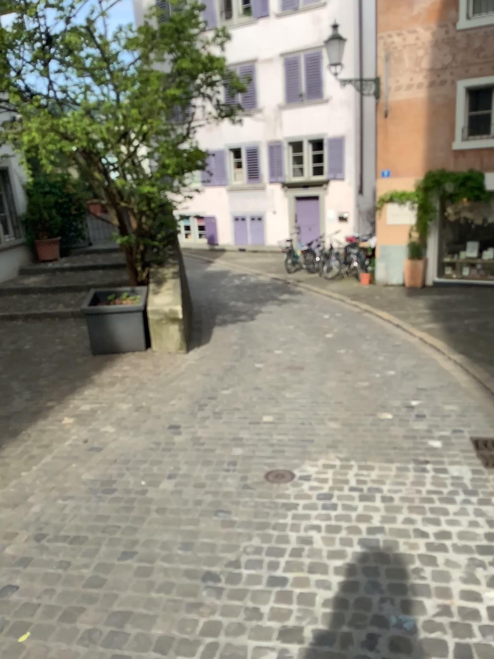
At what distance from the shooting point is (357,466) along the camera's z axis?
3.29m

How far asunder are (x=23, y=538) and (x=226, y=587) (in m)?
1.13

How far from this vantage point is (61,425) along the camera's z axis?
4.24 m

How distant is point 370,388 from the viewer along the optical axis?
477 centimetres

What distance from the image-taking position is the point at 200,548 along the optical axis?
254 cm

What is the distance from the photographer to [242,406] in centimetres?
448

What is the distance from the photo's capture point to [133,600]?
2.22 meters

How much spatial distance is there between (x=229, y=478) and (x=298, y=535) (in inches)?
27.8

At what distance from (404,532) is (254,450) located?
1.25 meters

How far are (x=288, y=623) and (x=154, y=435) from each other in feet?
6.88

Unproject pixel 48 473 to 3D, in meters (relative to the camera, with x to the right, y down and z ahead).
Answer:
(-1.25, 0.96, 3.42)

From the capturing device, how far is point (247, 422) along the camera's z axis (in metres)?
4.12

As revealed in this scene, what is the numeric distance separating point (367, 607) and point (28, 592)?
1420 millimetres

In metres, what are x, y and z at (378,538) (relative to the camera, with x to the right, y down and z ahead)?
(0.62, 1.02, 2.54)

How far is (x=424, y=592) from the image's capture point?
85.0 inches

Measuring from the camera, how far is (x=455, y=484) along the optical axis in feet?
9.83

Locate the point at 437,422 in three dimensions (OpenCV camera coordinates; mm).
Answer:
(1393, 726, 3918)
